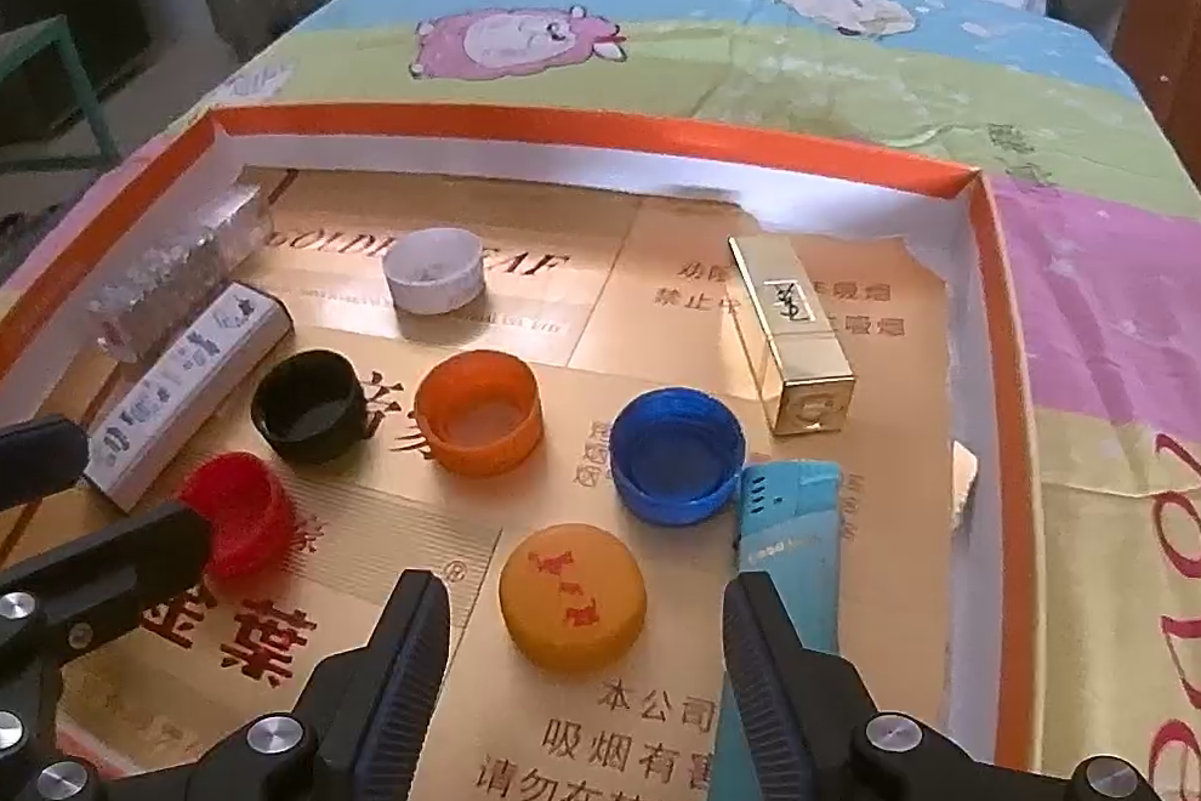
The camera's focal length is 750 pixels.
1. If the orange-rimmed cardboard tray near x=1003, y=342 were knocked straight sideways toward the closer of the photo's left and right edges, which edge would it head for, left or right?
Right.
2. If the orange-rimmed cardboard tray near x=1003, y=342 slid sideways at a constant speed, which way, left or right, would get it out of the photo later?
Left.
